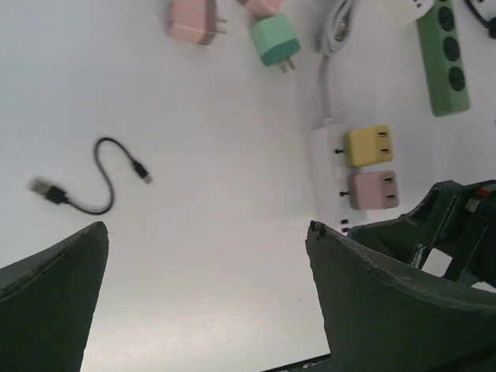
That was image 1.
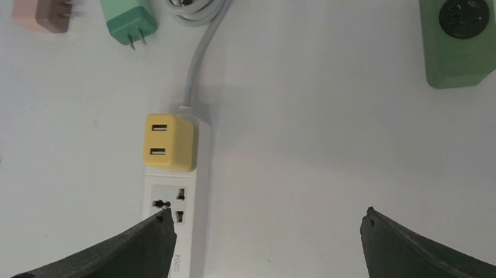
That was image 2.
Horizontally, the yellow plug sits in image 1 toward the right.
